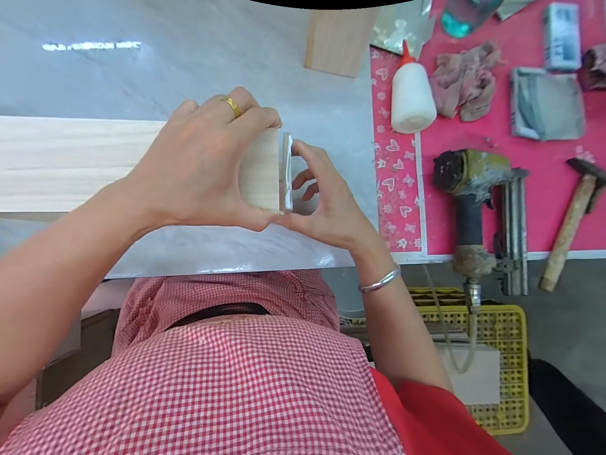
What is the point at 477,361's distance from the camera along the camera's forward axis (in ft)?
2.167

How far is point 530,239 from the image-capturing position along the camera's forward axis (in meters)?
0.515

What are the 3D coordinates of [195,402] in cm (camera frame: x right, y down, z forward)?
(-7.2, 11.7, 17.2)

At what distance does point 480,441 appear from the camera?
8.51 inches

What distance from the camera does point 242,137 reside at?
214 millimetres

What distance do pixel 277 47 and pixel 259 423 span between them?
1.602ft

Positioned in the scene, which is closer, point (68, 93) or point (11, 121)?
point (11, 121)

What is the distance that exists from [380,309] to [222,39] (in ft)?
1.534

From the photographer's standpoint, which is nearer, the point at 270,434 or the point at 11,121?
the point at 270,434

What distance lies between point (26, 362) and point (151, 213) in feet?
0.483

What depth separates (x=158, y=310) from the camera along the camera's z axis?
1.265 feet

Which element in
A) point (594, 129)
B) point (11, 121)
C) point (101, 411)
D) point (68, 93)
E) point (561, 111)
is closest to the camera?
point (101, 411)

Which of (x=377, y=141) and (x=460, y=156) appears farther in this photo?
(x=377, y=141)

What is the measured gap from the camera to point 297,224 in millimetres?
314

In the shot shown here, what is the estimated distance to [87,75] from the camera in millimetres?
382

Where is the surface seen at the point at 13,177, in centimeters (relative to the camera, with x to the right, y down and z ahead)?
(-27.0, -4.7, 24.0)

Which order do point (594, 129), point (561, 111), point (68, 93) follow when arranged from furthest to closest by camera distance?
point (594, 129) > point (561, 111) > point (68, 93)

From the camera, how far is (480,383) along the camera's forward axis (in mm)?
666

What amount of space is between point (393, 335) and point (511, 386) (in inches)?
34.14

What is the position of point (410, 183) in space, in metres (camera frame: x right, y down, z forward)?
(0.181, -0.074, 0.437)

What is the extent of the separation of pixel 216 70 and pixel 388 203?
34.9cm

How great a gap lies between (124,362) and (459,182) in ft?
1.482

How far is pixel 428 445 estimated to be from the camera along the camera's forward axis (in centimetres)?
20.6
